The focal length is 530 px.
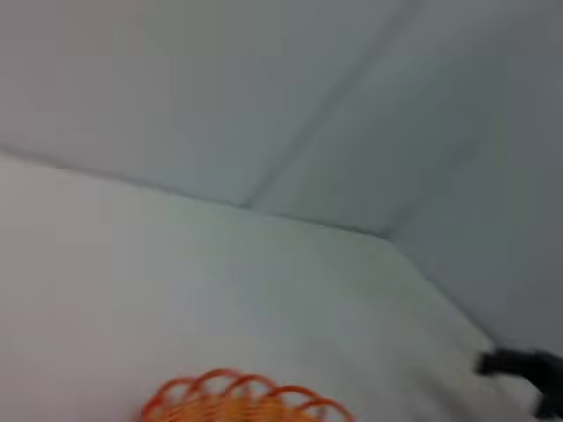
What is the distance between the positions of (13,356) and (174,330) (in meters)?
0.116

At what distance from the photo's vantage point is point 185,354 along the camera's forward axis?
14.43 inches

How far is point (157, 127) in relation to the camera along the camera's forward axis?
48.8 cm

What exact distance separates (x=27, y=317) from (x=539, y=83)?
802 mm

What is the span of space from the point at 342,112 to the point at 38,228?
35.3 centimetres

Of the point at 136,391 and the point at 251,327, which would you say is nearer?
the point at 136,391

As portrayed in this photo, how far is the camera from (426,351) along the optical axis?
0.639m

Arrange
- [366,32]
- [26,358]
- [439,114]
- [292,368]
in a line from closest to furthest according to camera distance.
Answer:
[26,358], [292,368], [366,32], [439,114]

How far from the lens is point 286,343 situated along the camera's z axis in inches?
18.04

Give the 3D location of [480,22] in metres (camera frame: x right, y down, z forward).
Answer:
(0.241, -0.225, 0.636)

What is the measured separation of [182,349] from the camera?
14.50 inches

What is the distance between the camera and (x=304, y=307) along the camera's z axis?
0.530m

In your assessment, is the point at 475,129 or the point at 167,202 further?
the point at 475,129

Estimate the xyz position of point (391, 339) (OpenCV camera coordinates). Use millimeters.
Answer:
(130, 142, 603)

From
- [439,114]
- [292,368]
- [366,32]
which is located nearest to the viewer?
[292,368]

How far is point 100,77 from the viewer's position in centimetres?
43.3

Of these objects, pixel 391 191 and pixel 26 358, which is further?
pixel 391 191

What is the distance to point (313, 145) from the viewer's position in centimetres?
61.3

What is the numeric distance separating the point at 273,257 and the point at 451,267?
0.448 m

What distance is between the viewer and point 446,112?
0.723 m

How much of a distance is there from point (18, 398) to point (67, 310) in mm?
71

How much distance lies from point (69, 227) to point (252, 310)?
0.542ft

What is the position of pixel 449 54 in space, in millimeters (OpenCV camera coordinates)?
(208, -190, 645)
